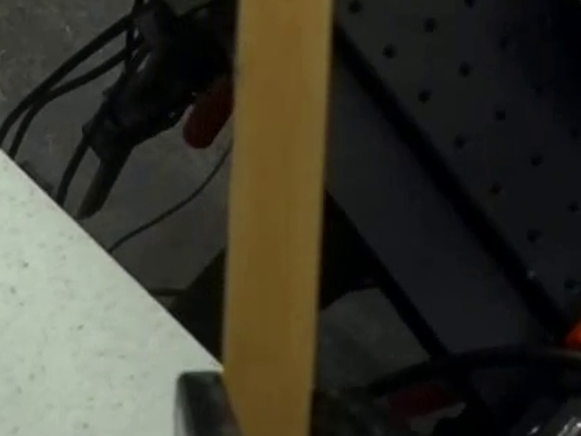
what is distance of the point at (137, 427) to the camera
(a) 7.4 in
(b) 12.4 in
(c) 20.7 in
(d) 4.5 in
b
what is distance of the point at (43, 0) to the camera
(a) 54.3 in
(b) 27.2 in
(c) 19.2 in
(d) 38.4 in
a
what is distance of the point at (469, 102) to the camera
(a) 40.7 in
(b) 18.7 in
b
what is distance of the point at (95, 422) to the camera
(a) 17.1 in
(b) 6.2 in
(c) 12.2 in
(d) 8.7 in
c
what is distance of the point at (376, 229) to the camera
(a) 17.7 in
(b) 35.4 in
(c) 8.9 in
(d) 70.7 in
a
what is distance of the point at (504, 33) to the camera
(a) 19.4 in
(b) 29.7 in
a
